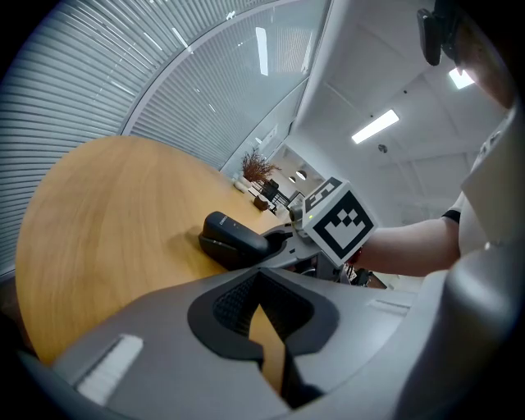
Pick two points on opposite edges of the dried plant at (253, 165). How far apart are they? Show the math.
Physical span ~ 19.3 cm
Edges: (244, 157), (268, 178)
Span in pixels = sqrt((268 - 244)**2 + (178 - 157)**2) = 32 px
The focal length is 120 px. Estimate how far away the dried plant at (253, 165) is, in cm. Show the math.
Distance from the camera = focal length * physical span / span in pixels = 120 * 19.3 / 32 = 72.4 cm
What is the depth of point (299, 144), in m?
3.349
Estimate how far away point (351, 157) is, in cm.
301.6
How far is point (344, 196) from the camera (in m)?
0.103
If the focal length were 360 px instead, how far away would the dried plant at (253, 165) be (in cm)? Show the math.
Distance from the camera = focal length * physical span / span in pixels = 360 * 19.3 / 32 = 217.1 cm
